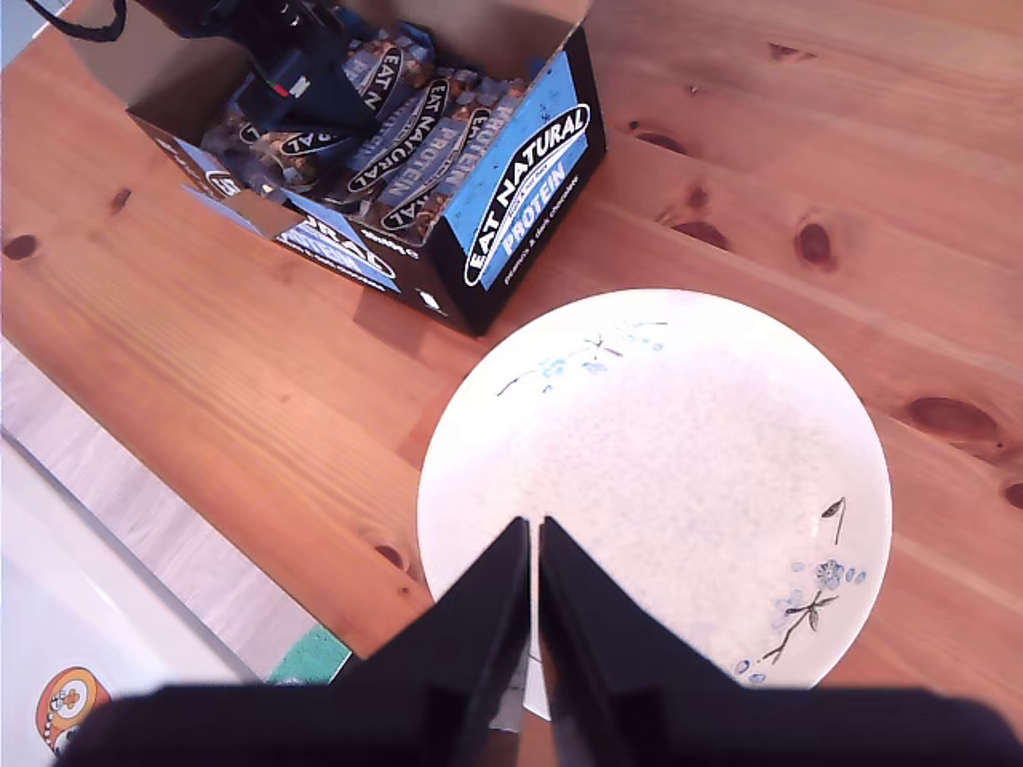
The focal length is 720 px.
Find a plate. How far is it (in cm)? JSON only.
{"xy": [697, 446], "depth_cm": 33.4}
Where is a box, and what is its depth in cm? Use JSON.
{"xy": [171, 80], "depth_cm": 43.5}
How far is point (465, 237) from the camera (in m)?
0.345
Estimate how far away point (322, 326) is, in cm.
43.3
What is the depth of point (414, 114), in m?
0.430
